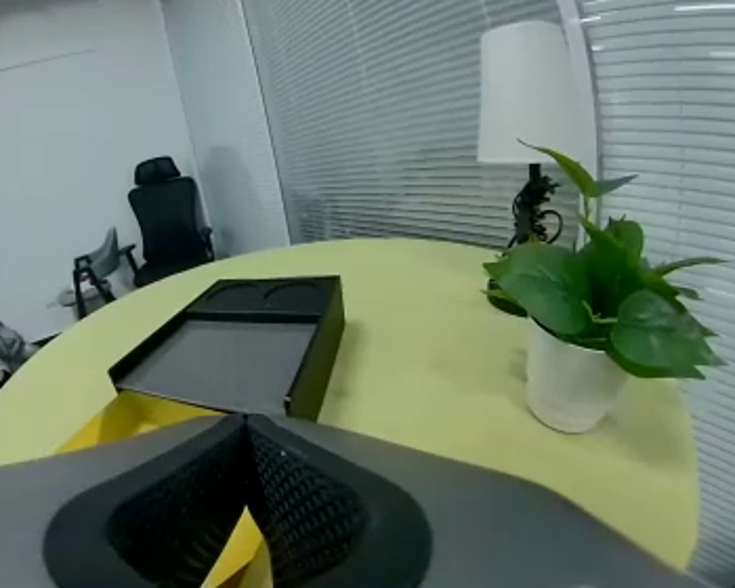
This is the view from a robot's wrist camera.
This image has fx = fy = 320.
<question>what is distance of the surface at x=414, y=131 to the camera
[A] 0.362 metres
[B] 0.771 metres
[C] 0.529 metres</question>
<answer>B</answer>
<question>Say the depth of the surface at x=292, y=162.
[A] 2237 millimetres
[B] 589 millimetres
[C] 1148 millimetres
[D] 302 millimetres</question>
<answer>C</answer>
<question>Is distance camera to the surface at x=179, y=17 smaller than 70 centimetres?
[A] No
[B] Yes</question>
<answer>A</answer>
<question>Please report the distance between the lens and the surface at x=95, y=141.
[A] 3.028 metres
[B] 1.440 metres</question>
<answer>B</answer>
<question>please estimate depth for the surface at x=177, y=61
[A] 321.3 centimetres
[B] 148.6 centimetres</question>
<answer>B</answer>
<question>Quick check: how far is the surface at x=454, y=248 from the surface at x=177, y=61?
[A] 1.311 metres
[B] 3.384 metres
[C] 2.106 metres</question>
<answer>C</answer>
